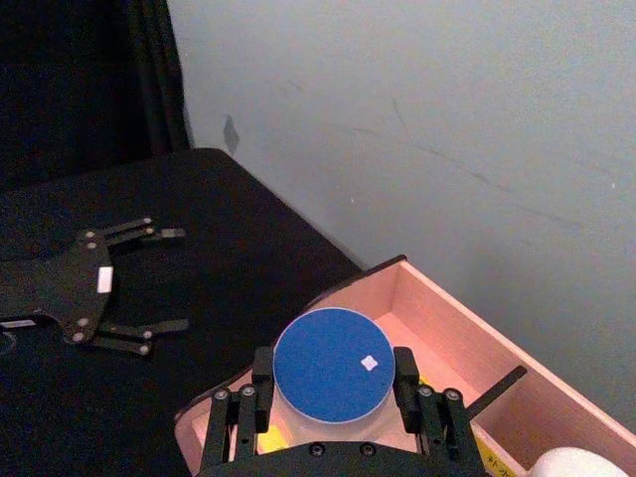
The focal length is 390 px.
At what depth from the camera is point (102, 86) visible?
74.9 centimetres

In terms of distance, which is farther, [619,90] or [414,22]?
[414,22]

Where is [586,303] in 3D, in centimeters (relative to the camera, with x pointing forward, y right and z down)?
(28.2, 19.8, 4.7)

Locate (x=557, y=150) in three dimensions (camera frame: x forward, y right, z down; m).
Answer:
(0.262, 0.164, -0.060)

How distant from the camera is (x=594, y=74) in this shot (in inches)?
9.05

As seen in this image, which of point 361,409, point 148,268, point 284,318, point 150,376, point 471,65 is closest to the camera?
point 361,409

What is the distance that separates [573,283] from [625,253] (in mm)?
43

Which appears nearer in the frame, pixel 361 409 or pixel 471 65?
pixel 361 409

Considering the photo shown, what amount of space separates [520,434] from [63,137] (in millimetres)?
856

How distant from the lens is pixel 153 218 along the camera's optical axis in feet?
1.894

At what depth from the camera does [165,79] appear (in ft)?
2.609

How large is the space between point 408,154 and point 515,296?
159 millimetres

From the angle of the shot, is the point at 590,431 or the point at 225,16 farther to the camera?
the point at 225,16

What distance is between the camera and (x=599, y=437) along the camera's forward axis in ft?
0.663

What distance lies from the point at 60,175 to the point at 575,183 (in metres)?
0.857

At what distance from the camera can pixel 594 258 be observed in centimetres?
26.7

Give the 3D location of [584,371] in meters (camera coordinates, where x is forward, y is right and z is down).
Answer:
(0.302, 0.210, 0.103)

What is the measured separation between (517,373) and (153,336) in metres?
0.231

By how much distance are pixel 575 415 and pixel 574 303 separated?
10.7 centimetres

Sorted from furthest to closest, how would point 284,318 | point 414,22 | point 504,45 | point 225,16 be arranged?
point 225,16 > point 284,318 > point 414,22 > point 504,45

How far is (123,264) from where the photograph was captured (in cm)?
49.1

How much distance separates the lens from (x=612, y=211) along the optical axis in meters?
0.247

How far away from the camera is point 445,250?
0.379 metres
